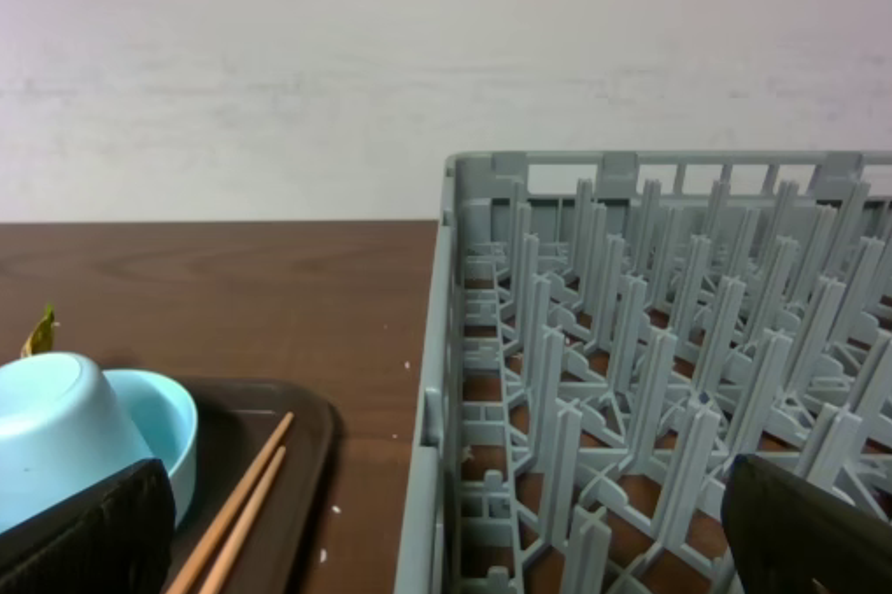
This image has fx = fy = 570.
Operator: Where along the depth axis is the light-blue cup seen at 56,423, counting from the camera? Reply in plain English.
Robot: Maybe 23 cm.
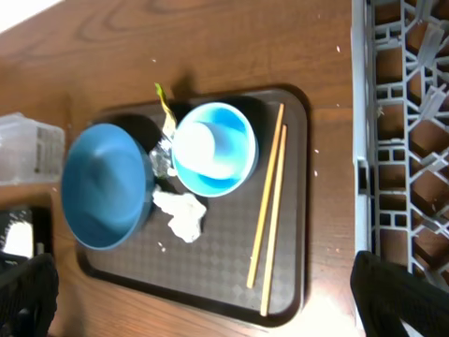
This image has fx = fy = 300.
Operator: Where along the depth axis is the light-blue cup seen at 215,145, counting from the camera? Reply in plain English.
Robot: Maybe 35 cm.
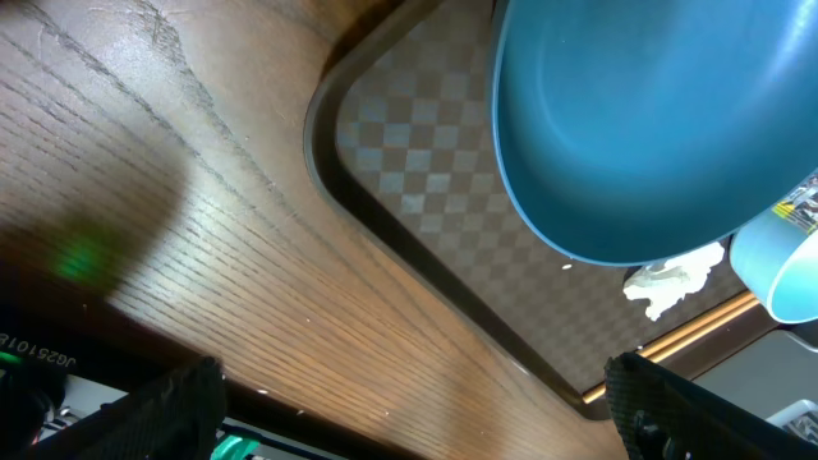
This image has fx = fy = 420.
Operator: Where along the depth axis is the light-blue cup seen at 773,253, counting from the camera? Reply in plain English.
Robot: Maybe 25 cm.
